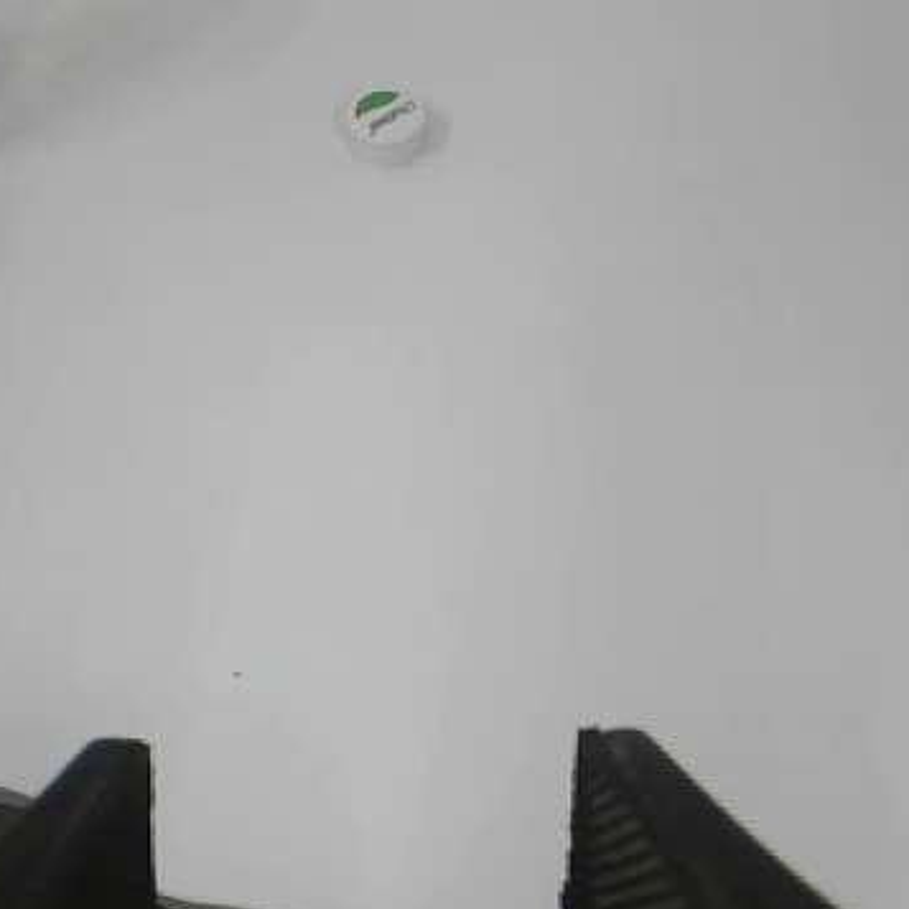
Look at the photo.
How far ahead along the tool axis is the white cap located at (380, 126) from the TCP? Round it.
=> Around 16 inches to go.
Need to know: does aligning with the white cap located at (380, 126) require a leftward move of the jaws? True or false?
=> False
